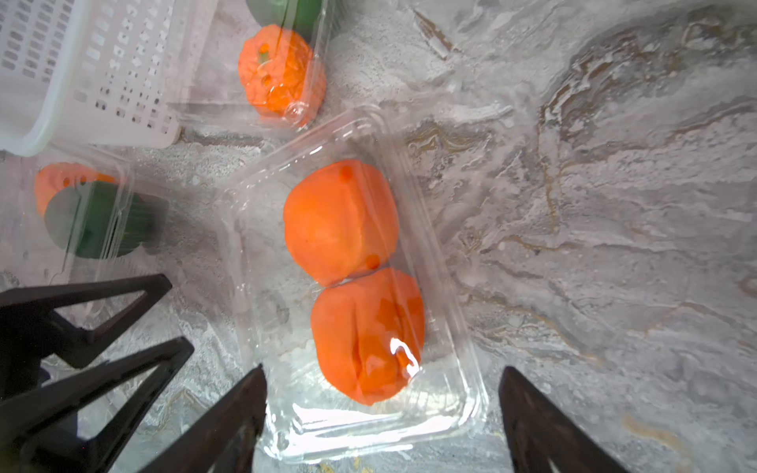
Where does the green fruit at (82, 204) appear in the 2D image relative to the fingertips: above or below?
Above
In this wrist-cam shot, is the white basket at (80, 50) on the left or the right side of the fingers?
Left
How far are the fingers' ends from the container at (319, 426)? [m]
0.162 meters
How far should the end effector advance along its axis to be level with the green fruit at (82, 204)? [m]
0.138 meters
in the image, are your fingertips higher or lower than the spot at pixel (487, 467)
Higher
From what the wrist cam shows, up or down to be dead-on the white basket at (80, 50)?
Up
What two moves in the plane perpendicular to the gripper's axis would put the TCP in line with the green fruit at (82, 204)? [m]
0.243 meters left, 0.010 meters up
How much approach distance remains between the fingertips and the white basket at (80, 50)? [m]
0.151 meters
